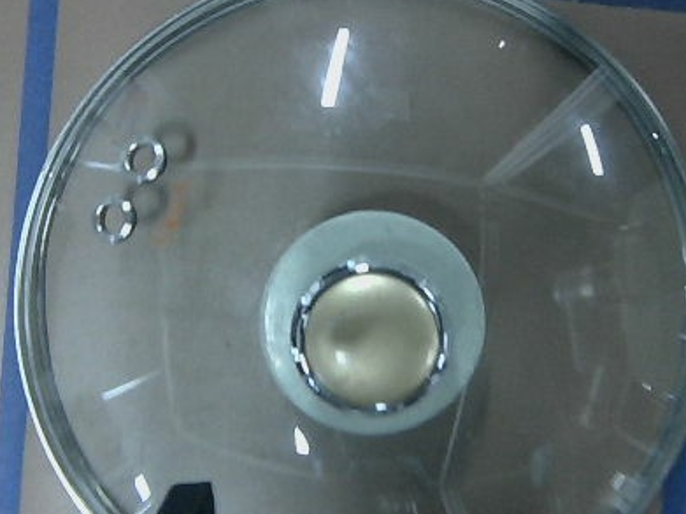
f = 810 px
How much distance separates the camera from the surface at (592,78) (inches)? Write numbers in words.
Eleven inches.

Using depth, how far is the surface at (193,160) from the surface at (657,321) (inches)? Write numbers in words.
Seven inches.

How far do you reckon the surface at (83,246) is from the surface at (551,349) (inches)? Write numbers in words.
Seven inches.

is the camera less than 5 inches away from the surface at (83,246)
No.

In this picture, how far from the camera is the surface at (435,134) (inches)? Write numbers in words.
Eleven inches.

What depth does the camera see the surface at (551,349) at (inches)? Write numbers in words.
Eleven inches.

